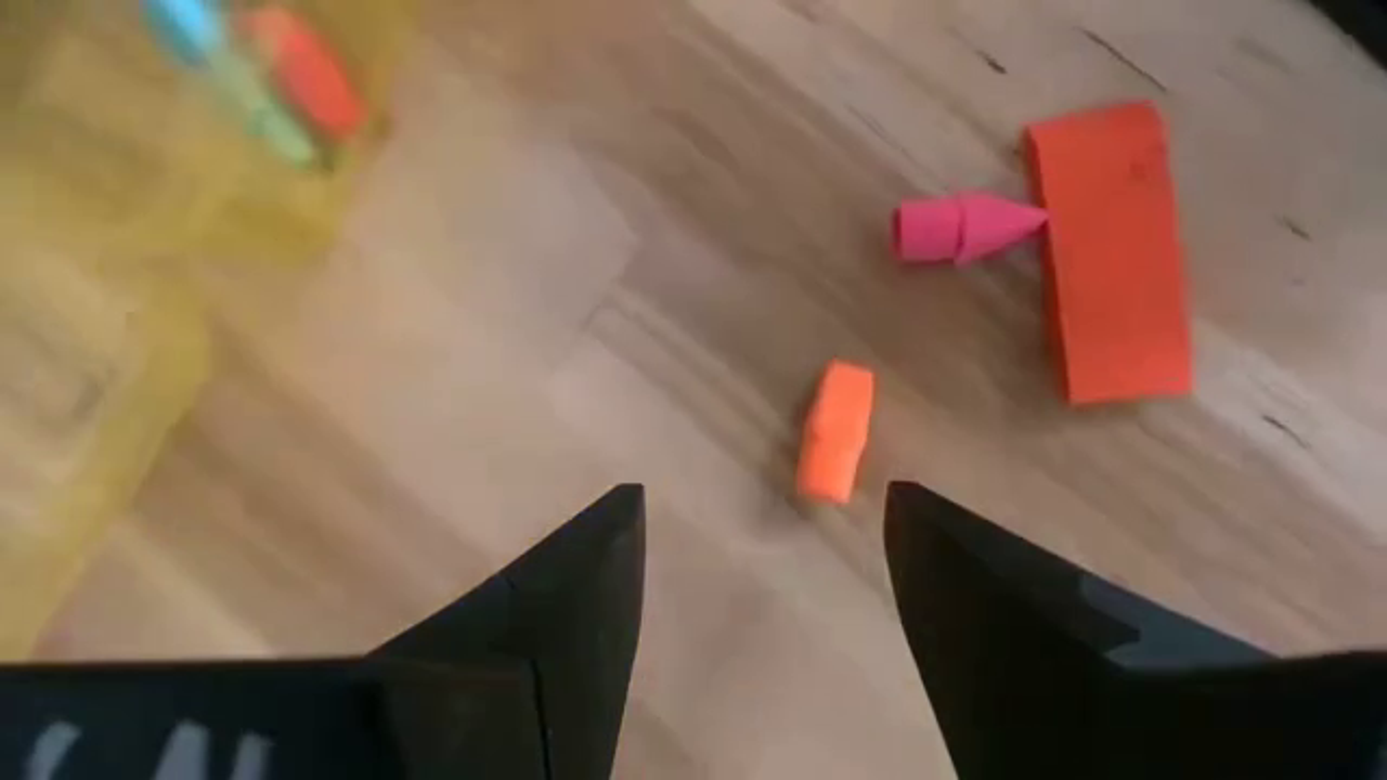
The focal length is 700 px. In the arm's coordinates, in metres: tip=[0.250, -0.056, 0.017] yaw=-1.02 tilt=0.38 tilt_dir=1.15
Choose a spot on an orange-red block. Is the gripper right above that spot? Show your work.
Orange-red block: at (1110, 248)
Spot straight below the gripper: (792, 479)
Offset right in the image ≈ 0.054 m
Offset up in the image ≈ 0.043 m
Image right, in the arm's axes = (cos(yaw), sin(yaw)) = (cos(-1.02), sin(-1.02)) = (0.523, -0.852)
Image up, in the arm's axes = (-sin(yaw), cos(yaw)) = (0.852, 0.523)
Move = offset right × image right + offset up × image up = 0.054 × (0.523, -0.852) + 0.043 × (0.852, 0.523) = (0.065, -0.024) m
Goal = tip + move = (0.250, -0.056) + (0.065, -0.024) = (0.315, -0.080) m
Length of the move = √(0.065² + (-0.024)²) = 0.069 m
Lined up (within 0.02 m)? 0.069 ≥ 0.02, so no
